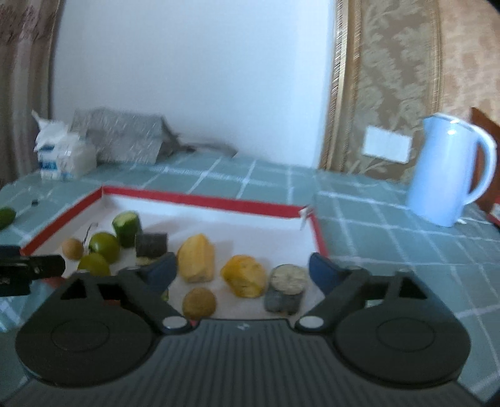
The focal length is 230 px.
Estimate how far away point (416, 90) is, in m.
0.54
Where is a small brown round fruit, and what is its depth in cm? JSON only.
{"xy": [199, 302], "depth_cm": 16.5}
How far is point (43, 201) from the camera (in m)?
0.32
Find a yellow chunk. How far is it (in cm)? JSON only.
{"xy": [245, 280], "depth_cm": 20.2}
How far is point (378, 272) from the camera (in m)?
0.25
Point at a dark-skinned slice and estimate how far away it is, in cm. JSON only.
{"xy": [286, 294], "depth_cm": 17.8}
